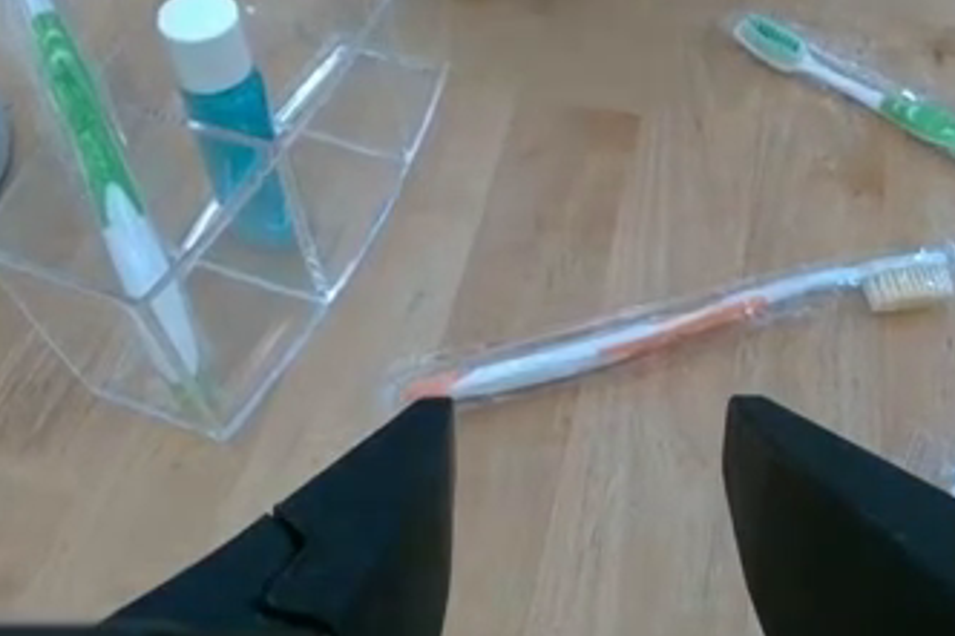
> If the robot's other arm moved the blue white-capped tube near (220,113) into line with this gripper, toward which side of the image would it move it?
right
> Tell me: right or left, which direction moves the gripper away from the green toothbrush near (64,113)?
right
